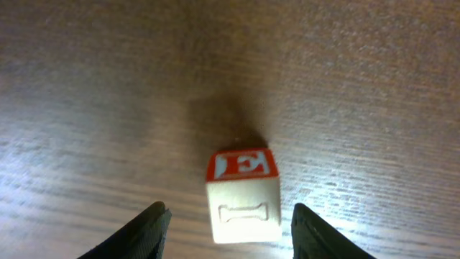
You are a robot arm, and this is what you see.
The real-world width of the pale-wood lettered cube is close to 1.1 inches.
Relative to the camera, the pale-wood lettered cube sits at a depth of 3.7 inches.
